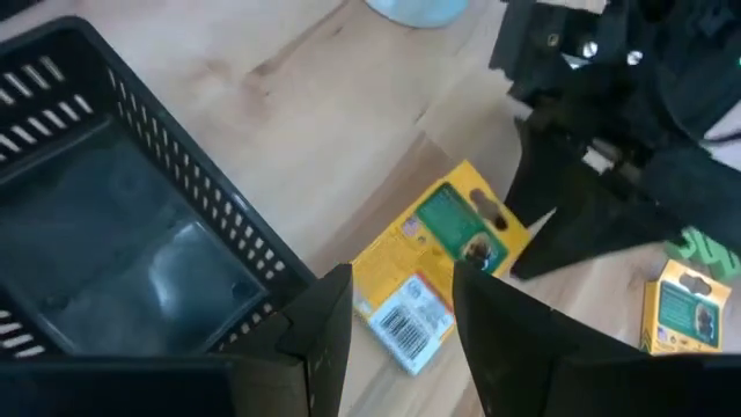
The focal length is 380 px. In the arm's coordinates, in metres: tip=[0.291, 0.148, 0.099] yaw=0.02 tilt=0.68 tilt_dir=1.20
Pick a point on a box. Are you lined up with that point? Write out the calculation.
Box: pixel (456, 225)
Going straight down, the gripper lands at: (335, 296)
Error right in the image: about 0.076 m
Error up in the image: about 0.043 m
Image right, in the arm's axes = (cos(yaw), sin(yaw)) = (cos(0.02), sin(0.02)) = (1.000, 0.020)
Image up, in the arm's axes = (-sin(yaw), cos(yaw)) = (-0.020, 1.000)
Move = error right * image right + error up * image up = 0.076 * (1.000, 0.020) + 0.043 * (-0.020, 1.000) = (0.075, 0.045) m
New position = tip + move = (0.291, 0.148) + (0.075, 0.045) = (0.366, 0.193) m
Distance to move = sqrt(0.075^2 + 0.045^2) = 0.087 m
Lined up (within 0.02 m)? 0.087 >= 0.02, so no
